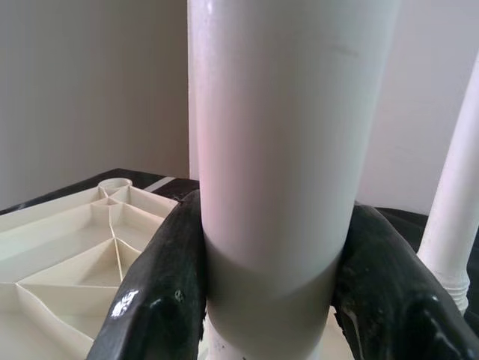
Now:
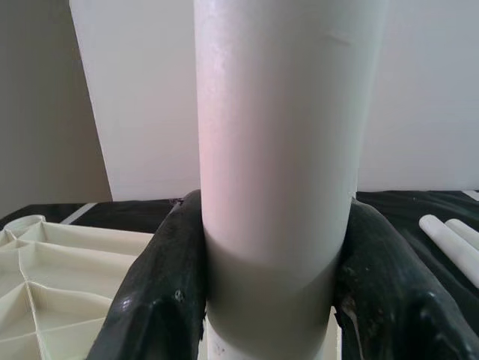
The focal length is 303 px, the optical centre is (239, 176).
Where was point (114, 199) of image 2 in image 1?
[190, 177]
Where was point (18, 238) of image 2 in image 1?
[109, 196]
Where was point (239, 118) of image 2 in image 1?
moved
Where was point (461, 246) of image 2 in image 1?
out of view
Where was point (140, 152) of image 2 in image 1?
hidden
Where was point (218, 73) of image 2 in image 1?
moved
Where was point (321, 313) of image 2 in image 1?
on the gripper
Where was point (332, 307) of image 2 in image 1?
on the gripper
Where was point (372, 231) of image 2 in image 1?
on the gripper
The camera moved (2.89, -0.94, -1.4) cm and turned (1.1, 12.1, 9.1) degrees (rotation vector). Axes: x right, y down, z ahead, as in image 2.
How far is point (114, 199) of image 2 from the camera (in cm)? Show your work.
Match in image 1: (190, 177)
Lens distortion: small
Corrected for the turn = (190, 177) rotated by (-1.1, -12.1, -9.1) degrees = (123, 197)
Disparity in x = 123 - 114 = 9 px, too small to triangulate
Depth by eye ≈ 60.9 cm
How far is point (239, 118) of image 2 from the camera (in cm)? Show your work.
Match in image 1: it moved, so can't triangulate
Depth by eye ≈ 5.6 cm
